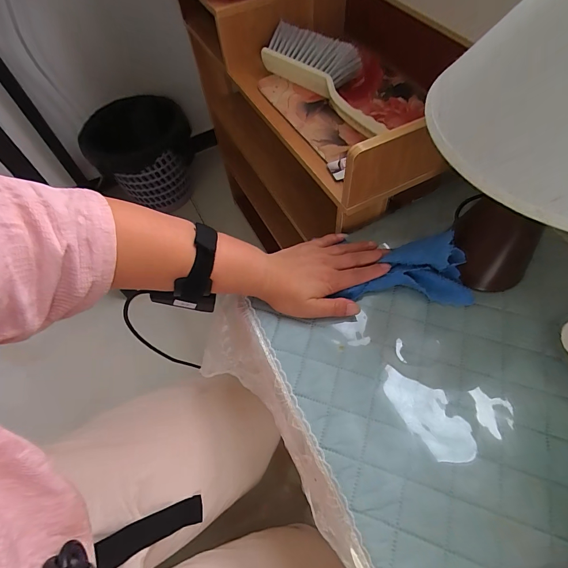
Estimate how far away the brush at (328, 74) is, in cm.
50.9
